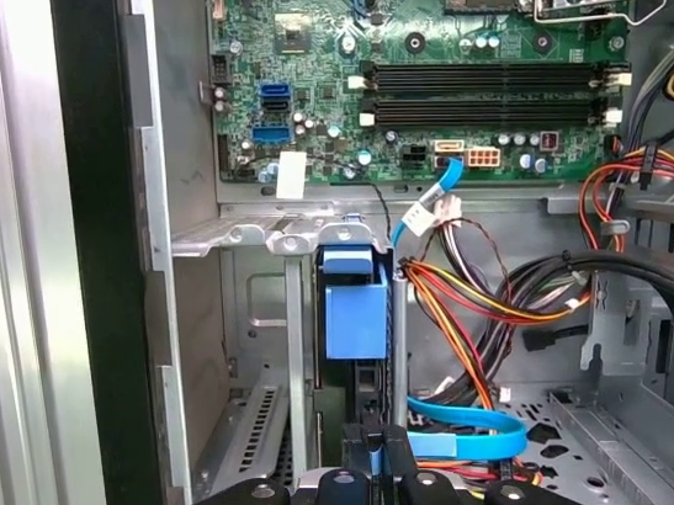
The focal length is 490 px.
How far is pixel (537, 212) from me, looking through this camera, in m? Roughly 0.310 metres.
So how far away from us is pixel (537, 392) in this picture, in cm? Roughly 33.3 centimetres.
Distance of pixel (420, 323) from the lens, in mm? Roughly 326 millimetres.
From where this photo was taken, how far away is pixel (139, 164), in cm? Roughly 14.9 centimetres.
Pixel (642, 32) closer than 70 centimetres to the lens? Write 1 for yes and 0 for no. 1
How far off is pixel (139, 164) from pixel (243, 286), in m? Roughly 0.181 metres.
